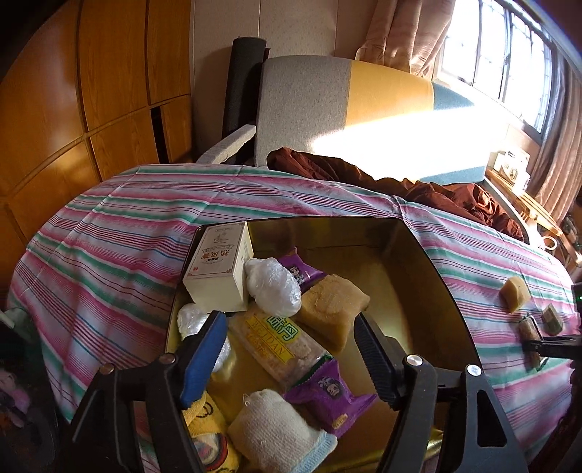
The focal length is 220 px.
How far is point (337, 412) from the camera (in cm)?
13.1
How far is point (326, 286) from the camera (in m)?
0.226
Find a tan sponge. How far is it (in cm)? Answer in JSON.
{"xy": [335, 309], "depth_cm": 20.1}
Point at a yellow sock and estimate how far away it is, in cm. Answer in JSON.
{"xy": [207, 433], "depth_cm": 10.8}
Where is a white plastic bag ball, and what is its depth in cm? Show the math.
Pixel: (273, 287)
Edge pixels: (254, 300), (290, 272)
Size in the image = √((290 − 254)² + (300 − 272)²) = 46 px
True size ≈ 4.2 cm
Distance = focal length × true size / size in the image = 220 × 4.2 / 46 = 20.1 cm
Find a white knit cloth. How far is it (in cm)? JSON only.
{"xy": [276, 429], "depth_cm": 11.6}
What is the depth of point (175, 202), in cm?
38.6
